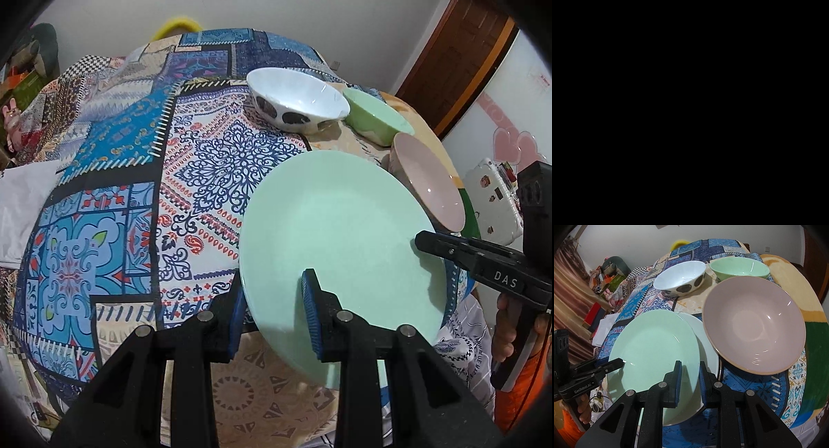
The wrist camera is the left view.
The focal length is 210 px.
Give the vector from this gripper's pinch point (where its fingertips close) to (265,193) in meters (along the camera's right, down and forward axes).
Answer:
(-0.007, -0.054, 0.010)

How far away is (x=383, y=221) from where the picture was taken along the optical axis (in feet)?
0.566

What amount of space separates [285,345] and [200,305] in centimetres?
8.0

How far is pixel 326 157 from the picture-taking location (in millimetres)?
175

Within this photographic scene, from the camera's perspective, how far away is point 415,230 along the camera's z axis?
17.0 cm

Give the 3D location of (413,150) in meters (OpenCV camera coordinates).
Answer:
(0.208, -0.109, 0.259)

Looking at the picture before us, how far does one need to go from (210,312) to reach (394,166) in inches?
9.14

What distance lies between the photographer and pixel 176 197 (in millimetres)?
184

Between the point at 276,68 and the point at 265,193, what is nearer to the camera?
the point at 265,193

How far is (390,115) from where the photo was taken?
1.061ft

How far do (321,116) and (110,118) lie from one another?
30.2 centimetres

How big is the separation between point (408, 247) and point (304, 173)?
0.372ft

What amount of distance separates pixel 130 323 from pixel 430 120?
2.272 meters

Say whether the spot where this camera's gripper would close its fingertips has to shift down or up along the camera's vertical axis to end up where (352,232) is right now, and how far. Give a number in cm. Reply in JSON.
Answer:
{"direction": "up", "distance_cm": 2.7}

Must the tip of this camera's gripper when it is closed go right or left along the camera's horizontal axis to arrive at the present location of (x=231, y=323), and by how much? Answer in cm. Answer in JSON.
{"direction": "left", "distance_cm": 1.8}

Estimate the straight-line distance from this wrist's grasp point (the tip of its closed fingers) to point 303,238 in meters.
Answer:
0.033

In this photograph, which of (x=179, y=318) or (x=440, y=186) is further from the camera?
(x=440, y=186)

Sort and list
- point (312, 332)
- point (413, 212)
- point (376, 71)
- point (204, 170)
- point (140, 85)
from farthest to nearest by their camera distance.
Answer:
1. point (376, 71)
2. point (140, 85)
3. point (204, 170)
4. point (413, 212)
5. point (312, 332)

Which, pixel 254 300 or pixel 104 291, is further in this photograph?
pixel 104 291

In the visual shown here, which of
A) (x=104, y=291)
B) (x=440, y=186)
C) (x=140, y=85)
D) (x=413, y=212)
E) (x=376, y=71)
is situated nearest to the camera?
(x=104, y=291)

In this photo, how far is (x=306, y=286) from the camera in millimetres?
107

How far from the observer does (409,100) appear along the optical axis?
5.164 ft

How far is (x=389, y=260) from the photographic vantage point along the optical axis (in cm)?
15.4

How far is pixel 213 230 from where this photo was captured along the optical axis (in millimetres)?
172

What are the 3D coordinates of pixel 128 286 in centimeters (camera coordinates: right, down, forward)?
(-12.2, 5.3, 13.7)

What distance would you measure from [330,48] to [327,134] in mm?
1653

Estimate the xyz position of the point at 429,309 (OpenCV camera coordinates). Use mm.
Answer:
(126, 71, 129)
